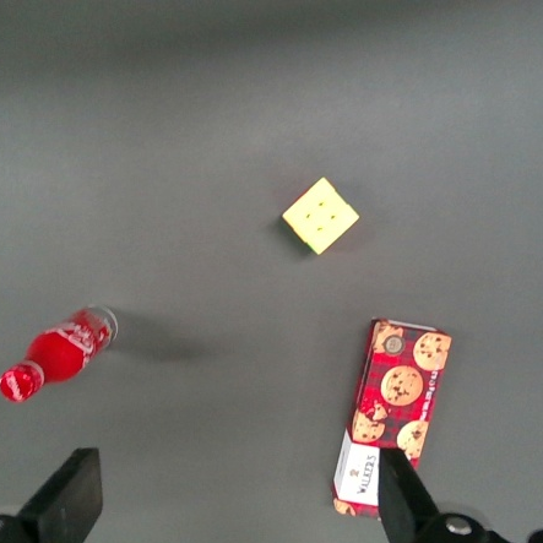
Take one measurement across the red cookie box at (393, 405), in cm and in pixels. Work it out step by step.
Physical size ≈ 23.9 cm
Endpoints: (366, 515), (413, 325)
Apparent size = √((413 − 366)² + (515 − 325)²) = 196 px
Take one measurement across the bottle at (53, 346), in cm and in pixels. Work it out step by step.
Physical size ≈ 5.1 cm
Endpoints: (44, 331), (71, 376)
Apparent size = √((71 − 44)² + (376 − 331)²) = 52 px
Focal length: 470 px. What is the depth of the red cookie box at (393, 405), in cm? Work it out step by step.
Depth = focal length × physical size / apparent size = 470 × 23.9 / 196 = 57.3 cm
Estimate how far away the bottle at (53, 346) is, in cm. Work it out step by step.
Depth = focal length × physical size / apparent size = 470 × 5.1 / 52 = 46.1 cm
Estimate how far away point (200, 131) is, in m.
0.52
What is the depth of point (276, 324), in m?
0.56
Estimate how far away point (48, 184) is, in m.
0.53
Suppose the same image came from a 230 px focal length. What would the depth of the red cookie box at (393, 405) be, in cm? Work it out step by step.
Depth = focal length × physical size / apparent size = 230 × 23.9 / 196 = 28.0 cm
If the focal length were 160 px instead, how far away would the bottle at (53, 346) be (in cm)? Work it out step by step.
Depth = focal length × physical size / apparent size = 160 × 5.1 / 52 = 15.7 cm
